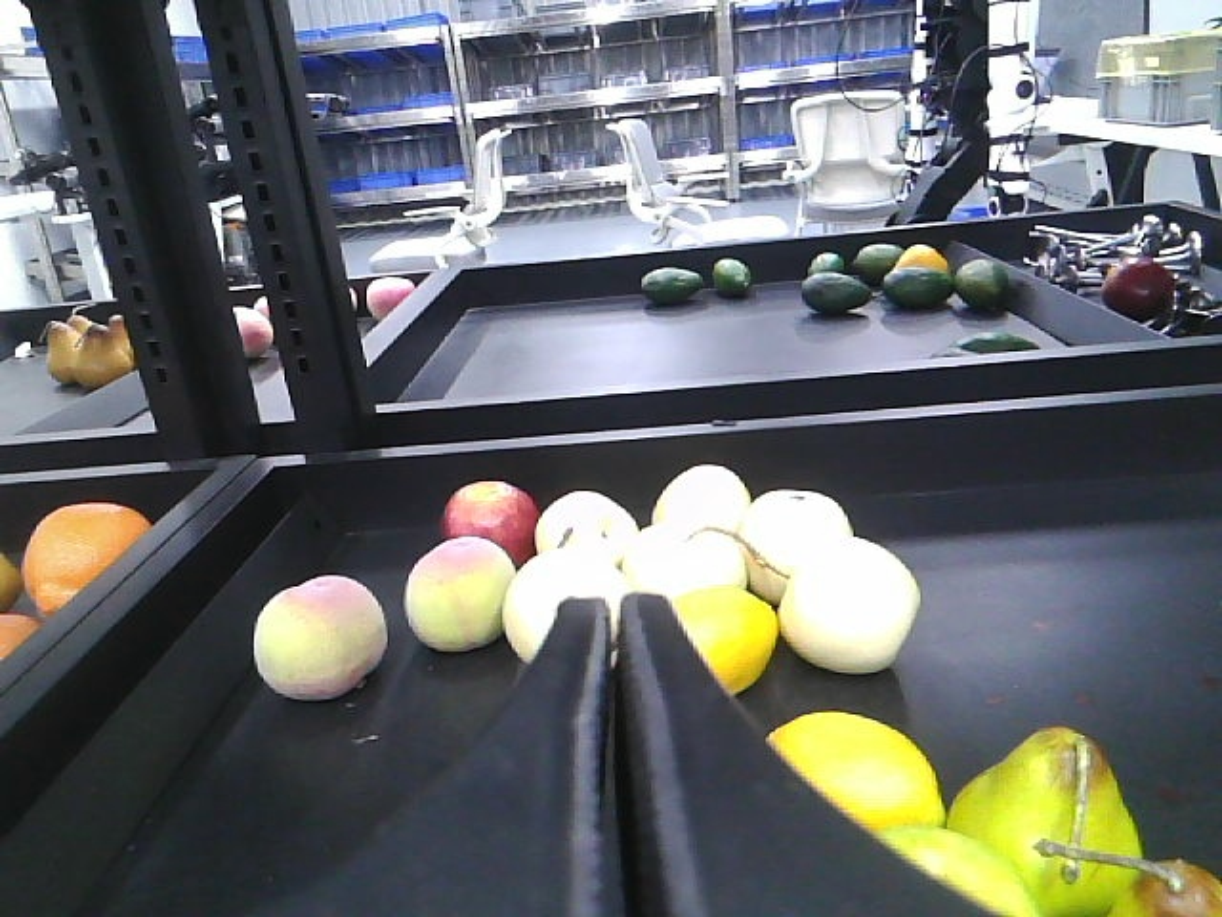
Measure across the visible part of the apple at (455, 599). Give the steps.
Real span ≈ 8.0 cm
Opposite edges: (444, 651), (469, 535)
Apparent span = √((469 − 444)² + (651 − 535)²) = 119 px
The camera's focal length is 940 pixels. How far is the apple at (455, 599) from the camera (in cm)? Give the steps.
Distance = focal length × real span ÷ apparent span = 940 × 8.0 ÷ 119 = 63.2 cm
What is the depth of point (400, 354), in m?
1.196
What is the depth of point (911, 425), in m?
0.782
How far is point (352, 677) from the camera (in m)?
0.608
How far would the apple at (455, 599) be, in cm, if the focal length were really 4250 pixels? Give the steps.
Distance = focal length × real span ÷ apparent span = 4250 × 8.0 ÷ 119 = 285.7 cm
